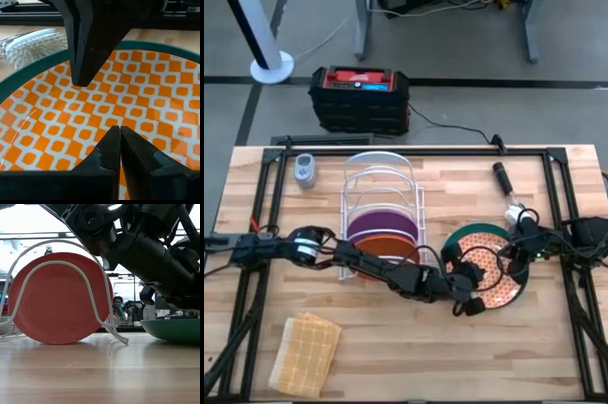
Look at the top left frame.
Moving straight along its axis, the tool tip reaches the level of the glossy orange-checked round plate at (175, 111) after 5.2 centimeters.
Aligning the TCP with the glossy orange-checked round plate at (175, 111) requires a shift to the right.
